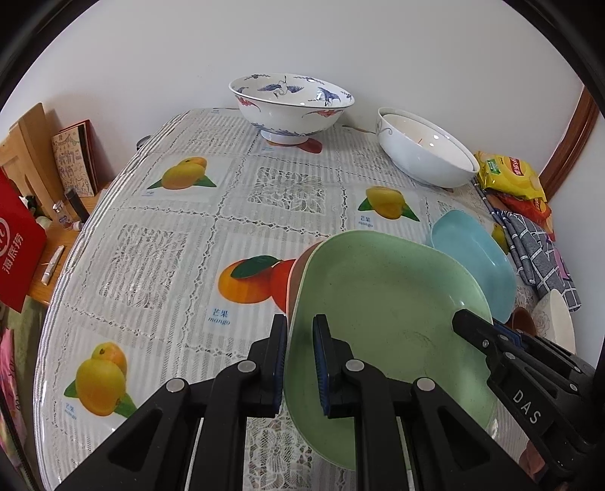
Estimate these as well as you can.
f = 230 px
Query: How far from the camera would you say the crane-painted bowl located at column 289, row 106 is?
Result: About 0.218 m from the camera.
Query: Next: depth of pixel column 352, row 120 minus depth of pixel column 242, row 312.
Result: Depth difference is 0.215 m.
Query: am i right that the blue plate located at column 477, row 257 is further from camera than the green square plate located at column 390, row 314
Result: Yep
Query: Checking: how far is pixel column 416, row 148 from my camera right now?
Result: 0.251 m.
Query: What's the range from the camera to pixel column 104, row 282?
Result: About 0.157 m from the camera.
Query: is the camera less than 0.2 m away from pixel column 457, row 107
Result: Nope
Query: Estimate depth: pixel column 422, row 334.
Result: Somewhere near 0.143 m.
